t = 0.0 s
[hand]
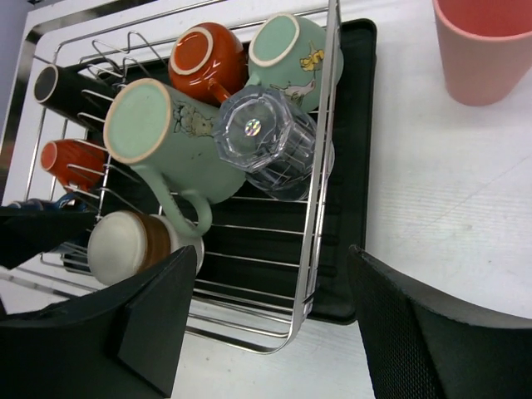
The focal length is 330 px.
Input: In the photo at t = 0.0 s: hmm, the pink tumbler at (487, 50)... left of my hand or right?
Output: Right
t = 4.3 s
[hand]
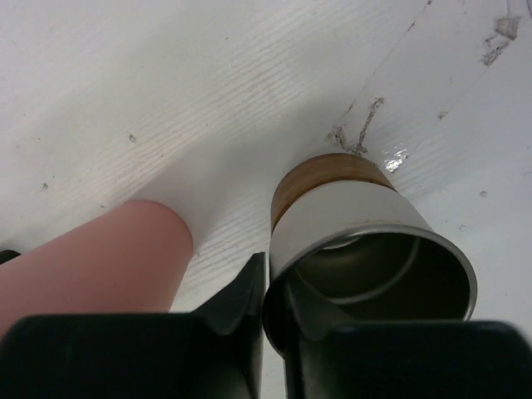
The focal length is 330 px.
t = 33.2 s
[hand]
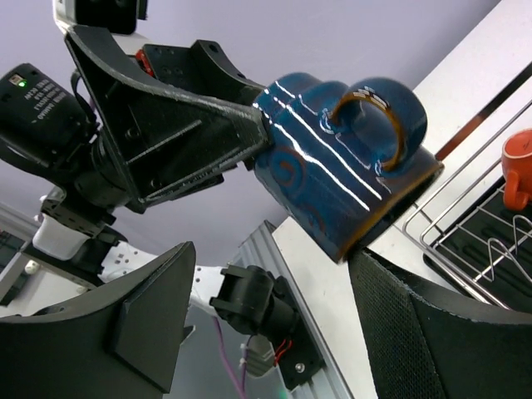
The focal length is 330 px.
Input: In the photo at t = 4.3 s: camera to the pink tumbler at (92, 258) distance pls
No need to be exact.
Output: About 13 cm
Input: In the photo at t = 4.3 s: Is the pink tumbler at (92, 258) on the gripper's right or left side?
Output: Left
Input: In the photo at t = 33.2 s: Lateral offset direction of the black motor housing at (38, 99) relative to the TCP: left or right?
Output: Left
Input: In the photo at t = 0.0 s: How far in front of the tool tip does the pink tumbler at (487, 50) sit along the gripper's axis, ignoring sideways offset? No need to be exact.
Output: About 14 cm
